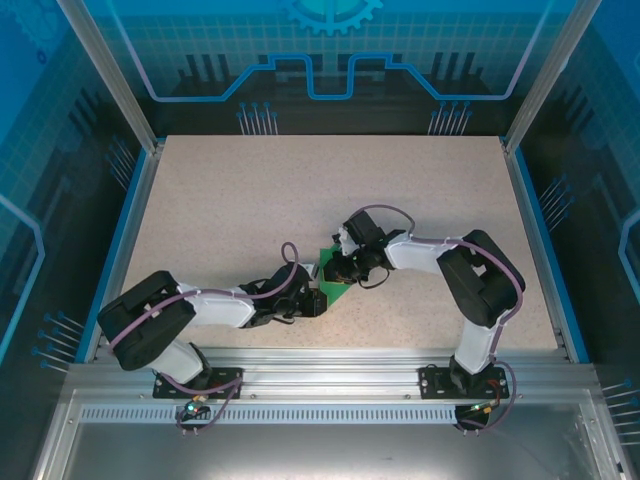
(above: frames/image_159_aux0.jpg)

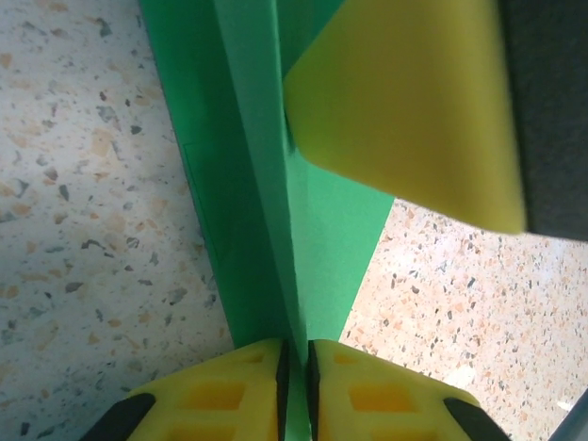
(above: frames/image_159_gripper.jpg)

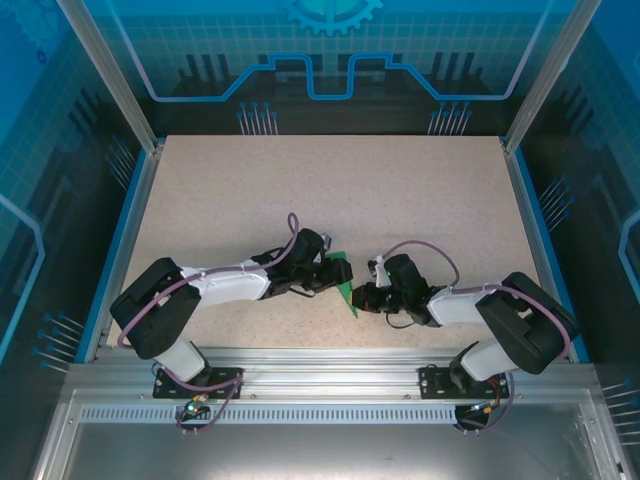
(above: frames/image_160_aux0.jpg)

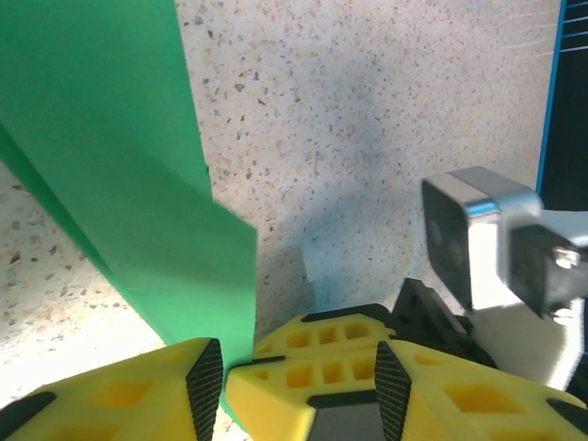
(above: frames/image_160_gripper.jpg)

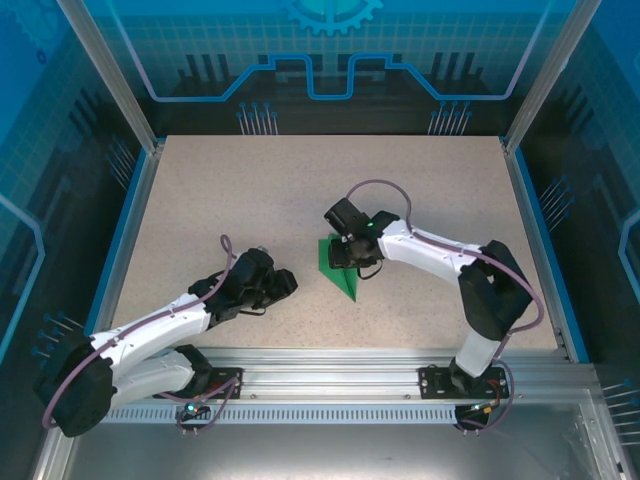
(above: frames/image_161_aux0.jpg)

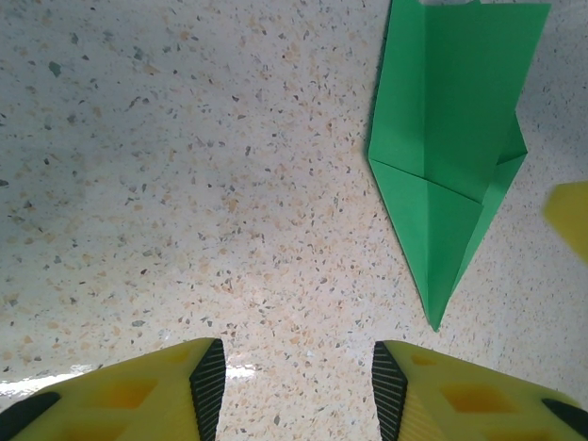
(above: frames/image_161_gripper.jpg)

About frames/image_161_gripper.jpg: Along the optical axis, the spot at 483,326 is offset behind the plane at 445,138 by 7.7 centimeters.
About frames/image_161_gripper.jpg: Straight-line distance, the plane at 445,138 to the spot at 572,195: 7.9 centimeters.
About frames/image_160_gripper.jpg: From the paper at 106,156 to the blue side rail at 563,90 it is 60.8 centimeters.
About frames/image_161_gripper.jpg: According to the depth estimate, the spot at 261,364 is 17.4 centimeters from the camera.
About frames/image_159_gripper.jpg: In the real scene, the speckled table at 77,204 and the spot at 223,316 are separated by 4.1 centimeters, point to point.
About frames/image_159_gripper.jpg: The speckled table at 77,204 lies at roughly 7.3 centimeters from the camera.
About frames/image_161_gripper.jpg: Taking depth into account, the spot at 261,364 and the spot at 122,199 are 9.8 centimeters apart.
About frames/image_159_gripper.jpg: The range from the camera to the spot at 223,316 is 8.9 centimeters.
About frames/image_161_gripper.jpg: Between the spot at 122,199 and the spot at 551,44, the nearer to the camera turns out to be the spot at 122,199.
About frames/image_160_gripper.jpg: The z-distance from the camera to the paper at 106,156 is 11.2 centimeters.
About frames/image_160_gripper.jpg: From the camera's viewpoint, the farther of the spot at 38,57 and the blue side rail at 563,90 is the blue side rail at 563,90.
